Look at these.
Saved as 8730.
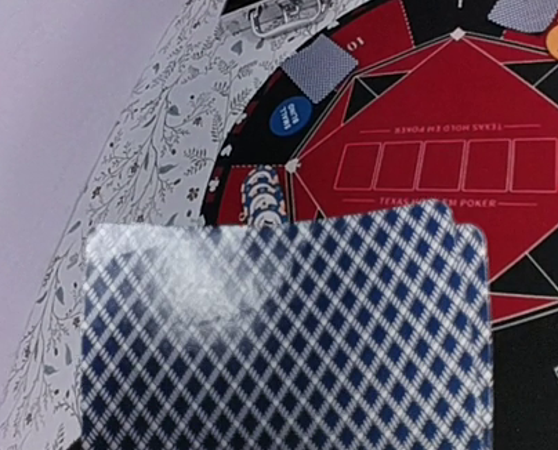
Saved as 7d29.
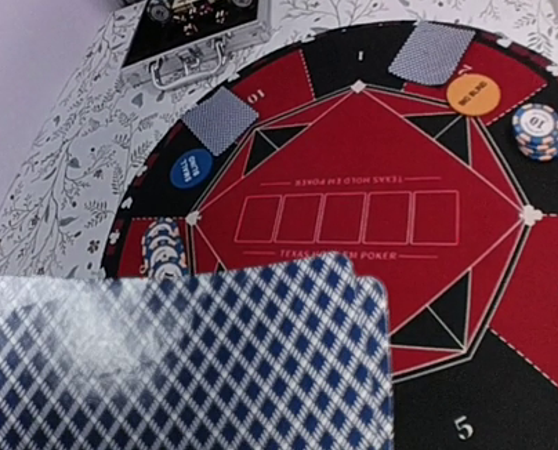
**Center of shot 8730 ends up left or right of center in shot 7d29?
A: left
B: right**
A

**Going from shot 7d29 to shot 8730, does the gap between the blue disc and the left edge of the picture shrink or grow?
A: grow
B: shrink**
A

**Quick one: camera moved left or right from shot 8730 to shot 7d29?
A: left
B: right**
B

